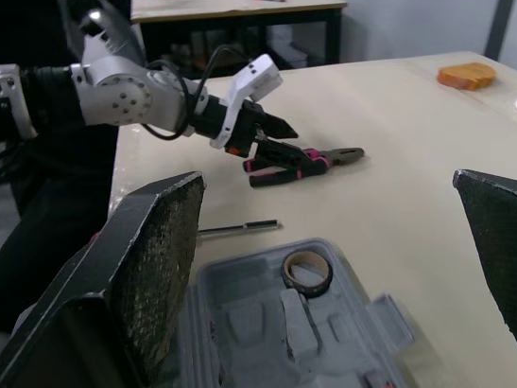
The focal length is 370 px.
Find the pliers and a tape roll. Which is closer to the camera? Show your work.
Pliers: pixel (322, 161), depth ~ 44.3 cm
Tape roll: pixel (309, 257), depth ~ 32.6 cm
Comparison: 32.6 < 44.3
Answer: tape roll
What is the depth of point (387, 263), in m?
0.33
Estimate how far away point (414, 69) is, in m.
0.80
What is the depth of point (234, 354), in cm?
25.3
